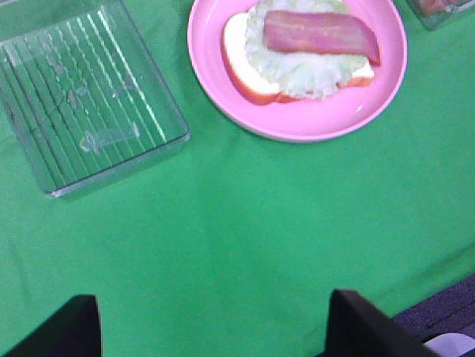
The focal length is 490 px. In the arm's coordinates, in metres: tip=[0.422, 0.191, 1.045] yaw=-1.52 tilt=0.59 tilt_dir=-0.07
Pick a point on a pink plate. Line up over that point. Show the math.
Pink plate: pixel (300, 121)
Going straight down, the gripper lands at: (174, 312)
Error right in the image ≈ 0.114 m
Error up in the image ≈ 0.180 m
Image right, in the arm's axes = (cos(yaw), sin(yaw)) = (cos(-1.52), sin(-1.52)) = (0.051, -0.999)
Image up, in the arm's axes = (-sin(yaw), cos(yaw)) = (0.999, 0.051)
Move = error right × image right + error up × image up = 0.114 × (0.051, -0.999) + 0.180 × (0.999, 0.051) = (0.186, -0.105) m
Goal = tip + move = (0.422, 0.191) + (0.186, -0.105) = (0.608, 0.086) m
Length of the move = √(0.186² + (-0.105)²) = 0.214 m
Lined up before moving (within 0.02 m)? 0.214 ≥ 0.02, so no
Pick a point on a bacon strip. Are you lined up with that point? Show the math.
Bacon strip: pixel (329, 32)
Going straight down, the gripper lands at: (174, 312)
Error right in the image ≈ 0.139 m
Error up in the image ≈ 0.264 m
Image right, in the arm's axes = (cos(yaw), sin(yaw)) = (cos(-1.52), sin(-1.52)) = (0.051, -0.999)
Image up, in the arm's axes = (-sin(yaw), cos(yaw)) = (0.999, 0.051)
Move = error right × image right + error up × image up = 0.139 × (0.051, -0.999) + 0.264 × (0.999, 0.051) = (0.271, -0.125) m
Goal = tip + move = (0.422, 0.191) + (0.271, -0.125) = (0.693, 0.066) m
Length of the move = √(0.271² + (-0.125)²) = 0.298 m
Lined up (within 0.02 m)? 0.298 ≥ 0.02, so no
